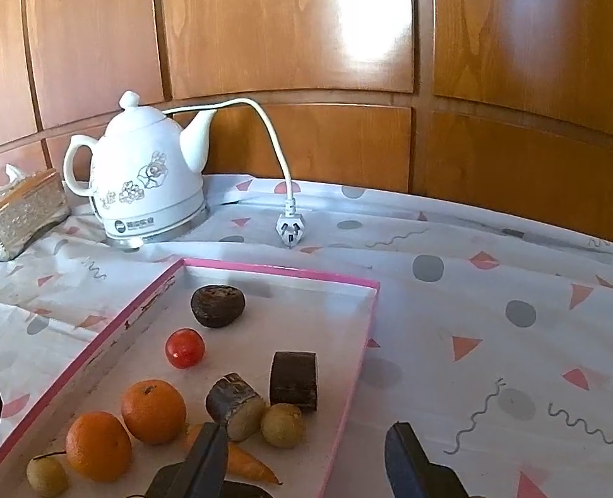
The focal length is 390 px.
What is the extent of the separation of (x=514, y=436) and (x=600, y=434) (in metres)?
0.076

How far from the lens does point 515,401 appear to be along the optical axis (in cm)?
23.1

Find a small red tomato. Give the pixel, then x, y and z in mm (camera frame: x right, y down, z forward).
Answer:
[185, 348], at (-84, 66, 252)

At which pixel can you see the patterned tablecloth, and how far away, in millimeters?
(535,341), 284 millimeters

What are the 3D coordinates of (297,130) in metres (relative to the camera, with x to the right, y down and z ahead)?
(-0.013, -0.167, 0.527)

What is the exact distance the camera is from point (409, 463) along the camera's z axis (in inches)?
3.29

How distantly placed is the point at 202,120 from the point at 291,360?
1.154 ft

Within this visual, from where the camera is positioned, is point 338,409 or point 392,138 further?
point 392,138

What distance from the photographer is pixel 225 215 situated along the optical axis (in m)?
0.522

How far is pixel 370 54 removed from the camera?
44.8 centimetres

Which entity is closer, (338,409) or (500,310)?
(338,409)

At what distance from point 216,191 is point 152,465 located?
431 millimetres

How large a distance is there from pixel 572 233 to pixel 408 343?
0.318 meters

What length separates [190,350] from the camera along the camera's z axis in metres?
0.252

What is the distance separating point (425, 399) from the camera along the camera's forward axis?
0.236 metres

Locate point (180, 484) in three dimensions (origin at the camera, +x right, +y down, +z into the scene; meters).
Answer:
(-0.030, 0.053, 0.074)

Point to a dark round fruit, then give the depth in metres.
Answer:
(218,305), 0.296 metres

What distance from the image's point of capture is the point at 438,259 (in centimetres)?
36.2

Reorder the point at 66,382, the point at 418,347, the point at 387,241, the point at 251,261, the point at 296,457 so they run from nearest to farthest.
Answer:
the point at 296,457 < the point at 66,382 < the point at 418,347 < the point at 251,261 < the point at 387,241

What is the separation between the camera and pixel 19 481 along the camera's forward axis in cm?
16.3
